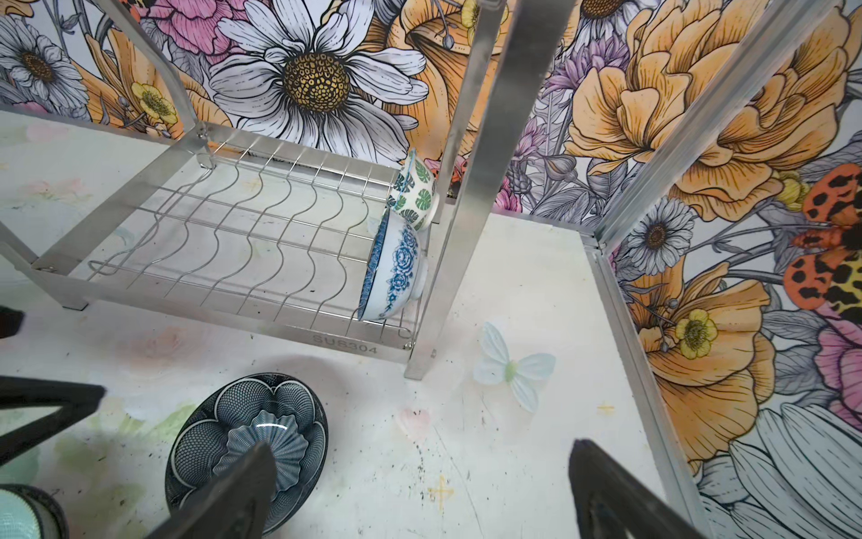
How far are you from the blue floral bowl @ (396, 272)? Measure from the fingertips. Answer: 7.8 in
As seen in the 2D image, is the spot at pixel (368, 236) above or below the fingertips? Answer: above
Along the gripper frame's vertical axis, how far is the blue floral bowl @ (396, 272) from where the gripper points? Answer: down by 1.2 in
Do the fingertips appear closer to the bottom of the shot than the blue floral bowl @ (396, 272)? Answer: yes
